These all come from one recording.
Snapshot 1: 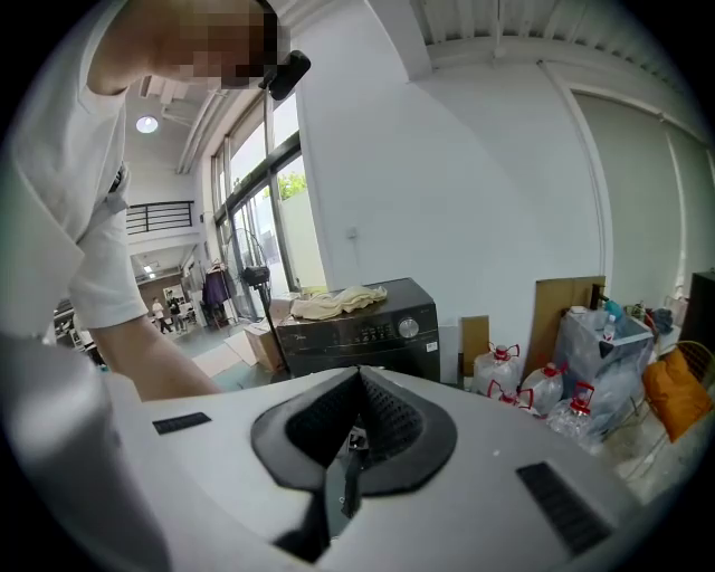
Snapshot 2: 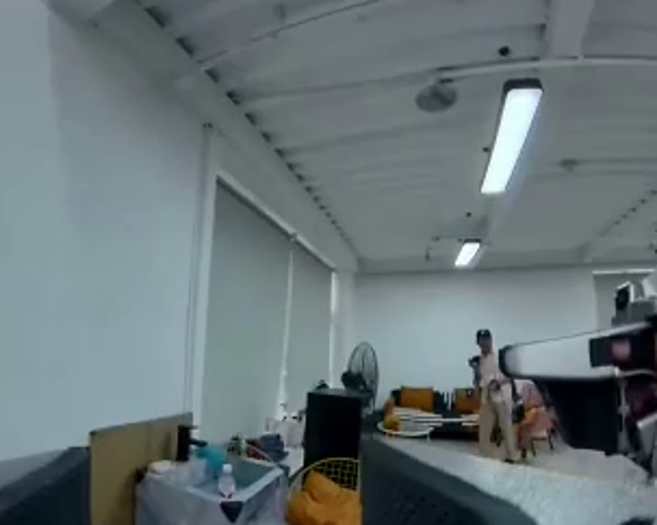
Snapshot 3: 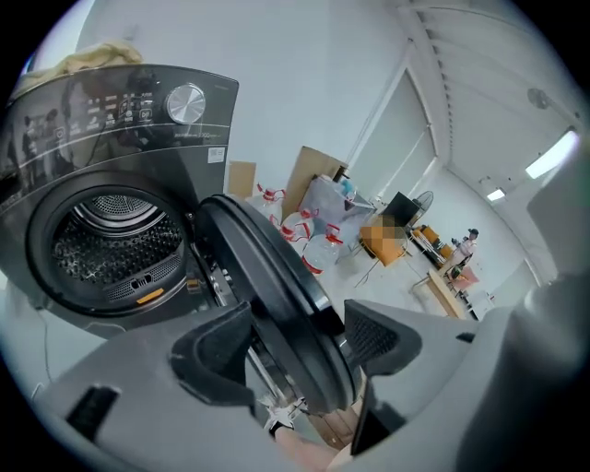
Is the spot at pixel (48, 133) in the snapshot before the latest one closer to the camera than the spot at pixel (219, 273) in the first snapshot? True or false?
True.
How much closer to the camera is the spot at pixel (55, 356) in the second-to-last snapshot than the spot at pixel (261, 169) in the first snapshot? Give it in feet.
4.1
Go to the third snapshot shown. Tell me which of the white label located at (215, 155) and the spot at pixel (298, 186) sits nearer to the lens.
white label located at (215, 155)
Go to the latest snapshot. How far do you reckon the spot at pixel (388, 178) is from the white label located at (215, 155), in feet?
10.6
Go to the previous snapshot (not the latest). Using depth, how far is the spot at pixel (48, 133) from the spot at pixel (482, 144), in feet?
9.2
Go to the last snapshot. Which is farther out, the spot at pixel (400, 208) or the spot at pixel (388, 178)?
spot at pixel (388, 178)
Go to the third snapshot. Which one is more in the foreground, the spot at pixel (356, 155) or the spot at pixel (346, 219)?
spot at pixel (346, 219)
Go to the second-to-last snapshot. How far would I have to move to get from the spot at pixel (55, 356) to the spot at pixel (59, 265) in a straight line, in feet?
1.1
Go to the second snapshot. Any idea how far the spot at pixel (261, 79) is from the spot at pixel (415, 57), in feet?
3.0
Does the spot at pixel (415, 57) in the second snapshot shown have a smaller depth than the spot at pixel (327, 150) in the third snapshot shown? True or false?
False.
